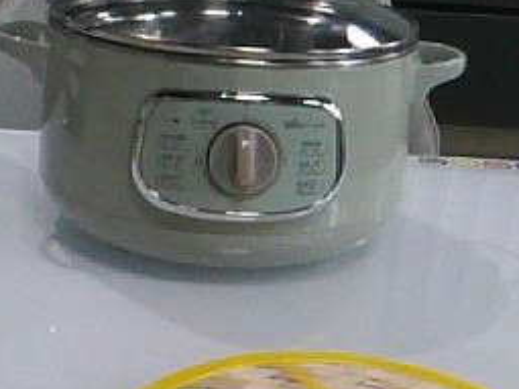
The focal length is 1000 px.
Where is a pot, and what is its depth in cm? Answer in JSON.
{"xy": [235, 98], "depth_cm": 55.6}
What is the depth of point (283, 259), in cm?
61.3
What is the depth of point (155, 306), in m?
0.589
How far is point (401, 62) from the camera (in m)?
0.607
